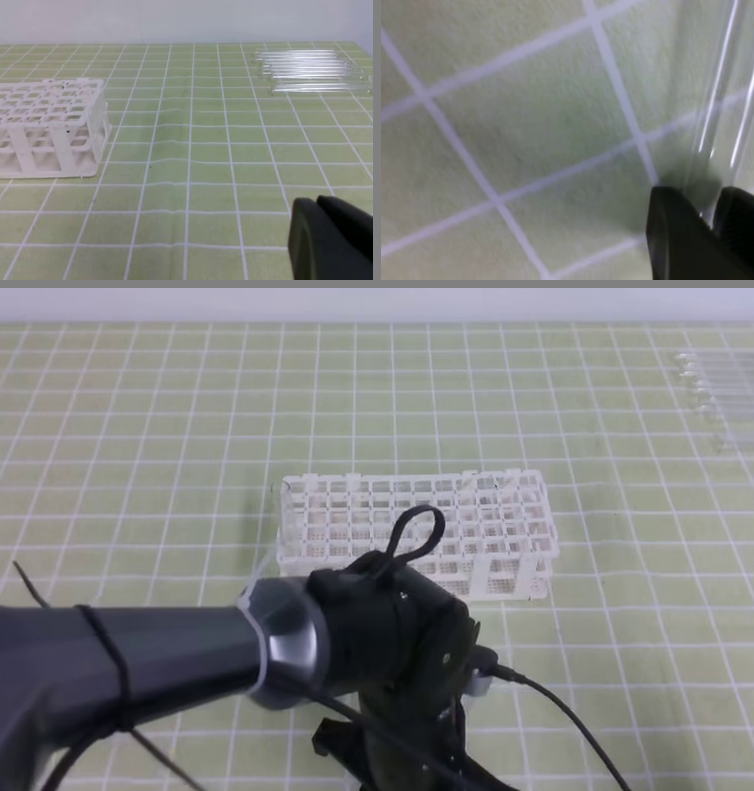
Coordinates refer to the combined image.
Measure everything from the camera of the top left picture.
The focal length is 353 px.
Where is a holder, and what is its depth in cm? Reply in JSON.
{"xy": [49, 125], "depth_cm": 34.3}
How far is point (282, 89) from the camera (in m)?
0.564
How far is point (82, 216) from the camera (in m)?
0.340
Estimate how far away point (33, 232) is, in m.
0.324
